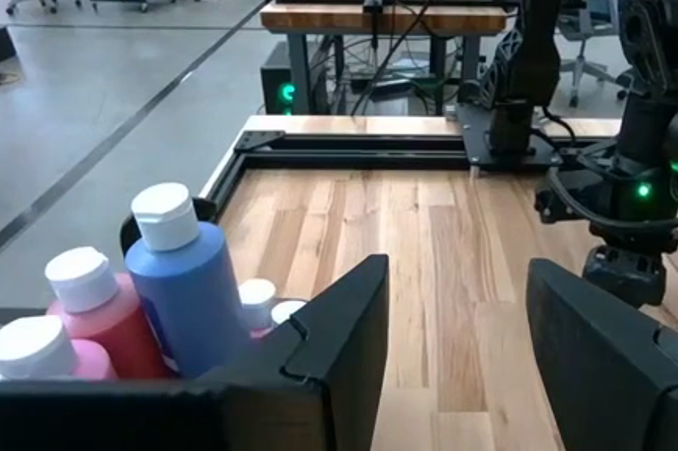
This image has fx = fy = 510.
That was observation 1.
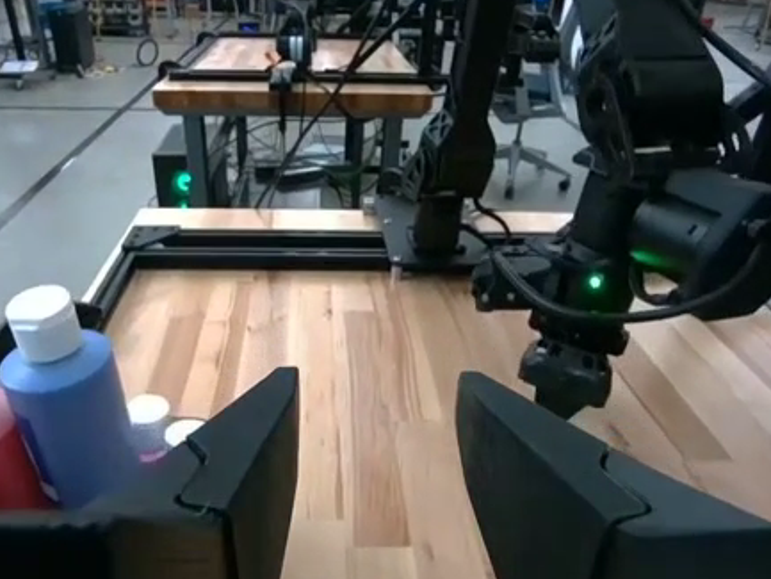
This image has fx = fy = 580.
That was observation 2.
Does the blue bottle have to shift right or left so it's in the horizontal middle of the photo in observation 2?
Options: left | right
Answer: right
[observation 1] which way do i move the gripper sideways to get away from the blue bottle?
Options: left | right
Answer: right
